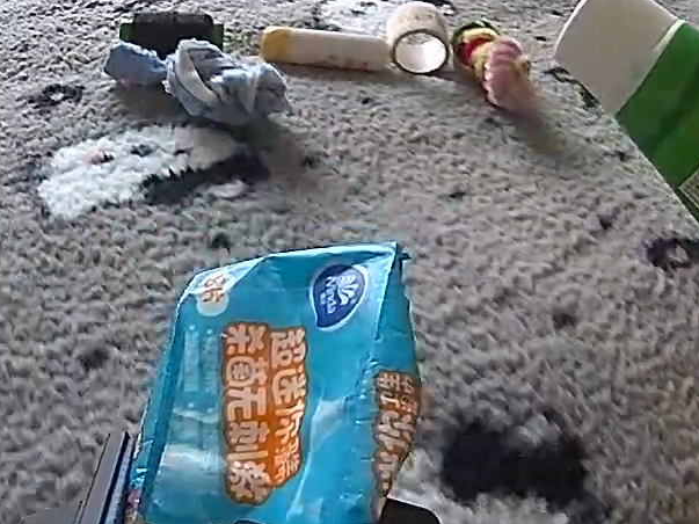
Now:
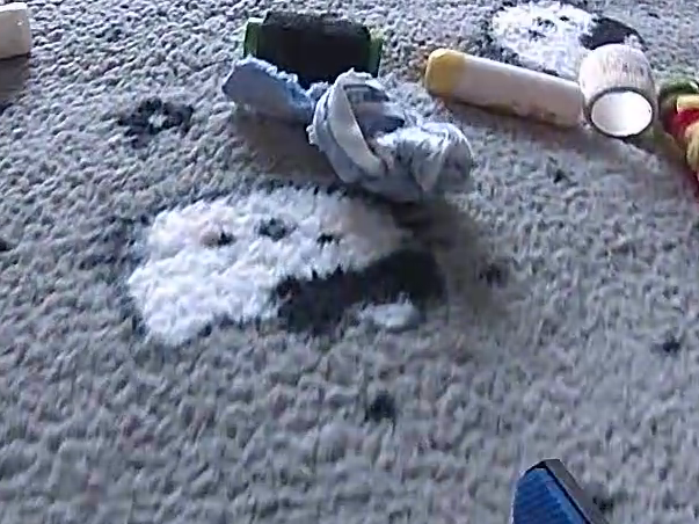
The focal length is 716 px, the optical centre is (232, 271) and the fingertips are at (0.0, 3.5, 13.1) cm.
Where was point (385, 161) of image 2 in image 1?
[218, 94]
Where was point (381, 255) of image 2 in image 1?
[221, 158]
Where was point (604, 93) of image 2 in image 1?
[402, 38]
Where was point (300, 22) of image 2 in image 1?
[159, 18]
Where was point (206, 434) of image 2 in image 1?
[94, 265]
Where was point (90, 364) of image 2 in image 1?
[12, 235]
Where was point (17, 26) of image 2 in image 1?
out of view
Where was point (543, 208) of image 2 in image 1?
[350, 120]
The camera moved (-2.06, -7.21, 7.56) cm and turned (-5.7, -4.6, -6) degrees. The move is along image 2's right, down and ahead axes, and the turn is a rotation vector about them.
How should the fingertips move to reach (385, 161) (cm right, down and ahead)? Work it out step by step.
In image 1: (218, 94)
Lens distortion: small
Without the rotation = (218, 94) rotated by (5.7, 4.6, 6) degrees = (299, 18)
Parallax in y = 18 - 161 = -143 px
Pixels from centre = 18 - 271 = -253 px
Depth = (focal length · move down - pixels from centre · move ahead) / parallax = (716 · (-7.21) - (-253) · 7.56) / (-143) = (-5162.36 - (-1912.68)) / (-143) = -3249.68 / (-143) = 22.7 cm
Right of the camera ≈ 5.0 cm
Down from the camera ≈ -3.6 cm
From the fingertips = (right, down, depth) - fingertips = (5.0, -3.6, 22.7) - (0.0, 3.5, 13.1) = (5.0, -7.1, 9.6) cm
Would the fingertips close on that exact spot? no
